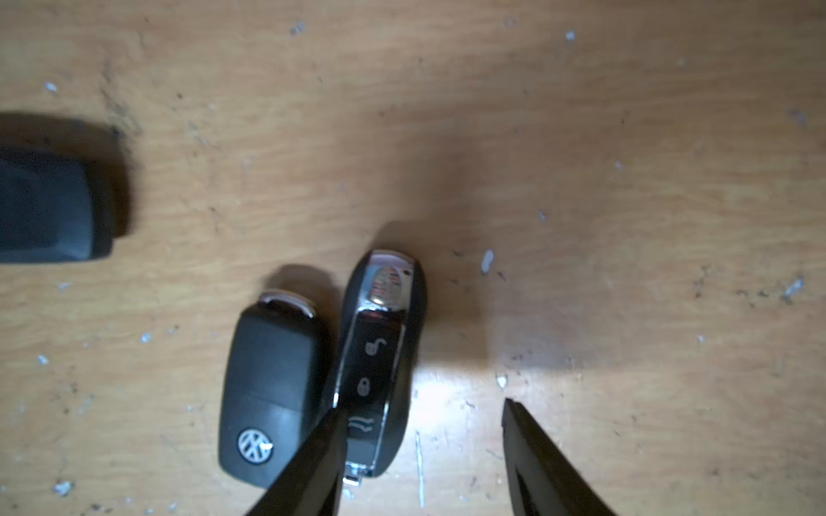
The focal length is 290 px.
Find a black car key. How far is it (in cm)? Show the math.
Pixel: (279, 353)
Opposite edges: (255, 484), (292, 292)
Size in the image = √((292 - 255)² + (484 - 292)²) = 196 px
Real size ≈ 6.6 cm
Distance from the camera = focal length × real size / size in the image = 290 × 6.6 / 196 = 9.8 cm
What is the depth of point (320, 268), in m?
0.109
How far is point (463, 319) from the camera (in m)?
0.109
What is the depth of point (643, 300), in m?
0.106
